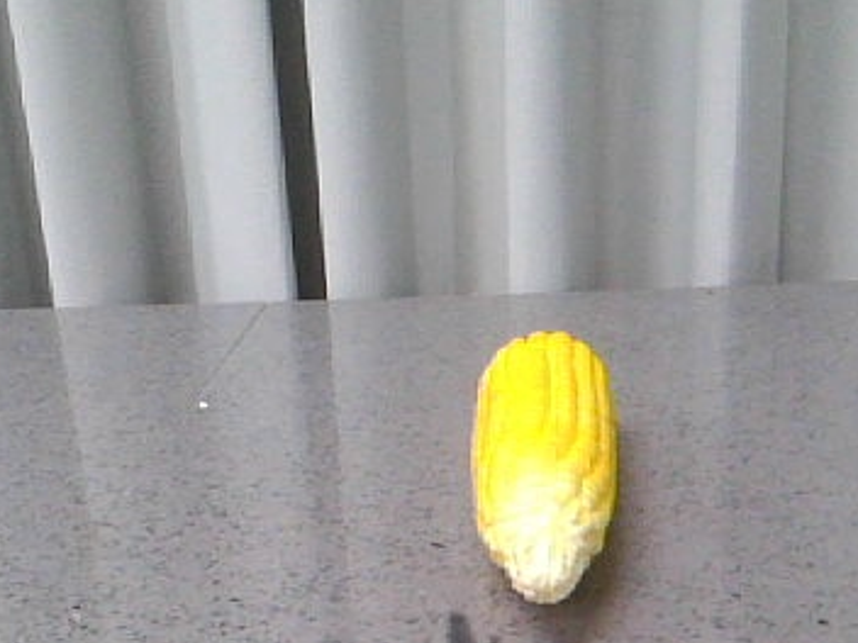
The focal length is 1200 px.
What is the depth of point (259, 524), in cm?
43.1
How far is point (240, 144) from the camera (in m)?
0.730
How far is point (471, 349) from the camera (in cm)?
63.5
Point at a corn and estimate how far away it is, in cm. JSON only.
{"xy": [549, 456], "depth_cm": 36.8}
